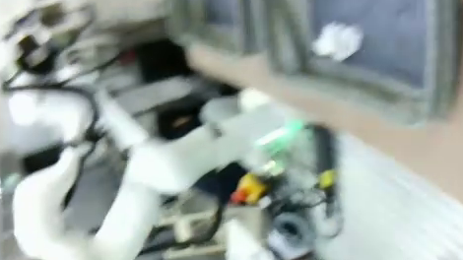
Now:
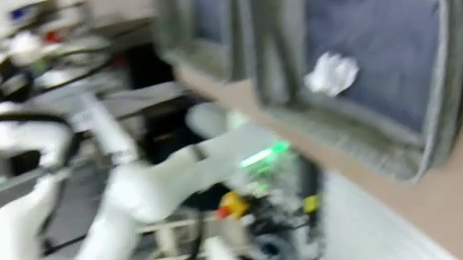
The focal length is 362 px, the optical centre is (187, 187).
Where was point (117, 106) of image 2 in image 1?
[129, 103]
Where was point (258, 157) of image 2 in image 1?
[273, 136]
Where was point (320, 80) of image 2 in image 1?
[327, 45]
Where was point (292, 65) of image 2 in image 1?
[300, 38]
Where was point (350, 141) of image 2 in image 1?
[358, 97]
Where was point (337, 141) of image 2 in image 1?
[346, 98]
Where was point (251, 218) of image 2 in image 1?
[269, 199]
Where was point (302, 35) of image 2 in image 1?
[309, 9]
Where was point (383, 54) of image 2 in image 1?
[383, 19]
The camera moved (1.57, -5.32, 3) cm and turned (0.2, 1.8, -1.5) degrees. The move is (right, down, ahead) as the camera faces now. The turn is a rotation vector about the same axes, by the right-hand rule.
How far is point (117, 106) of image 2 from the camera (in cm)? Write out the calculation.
Same point in image 1: (129, 103)
Lens distortion: small
Corrected for the turn = (129, 103) rotated by (-0.2, -1.8, 1.5) degrees = (120, 102)
Disparity in y = 102 − 106 = -4 px, too small to triangulate
Depth ≈ 288.8 cm
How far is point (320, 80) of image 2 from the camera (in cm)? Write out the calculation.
Same point in image 1: (327, 45)
Lens distortion: too large to triangulate
Depth ≈ 43.6 cm
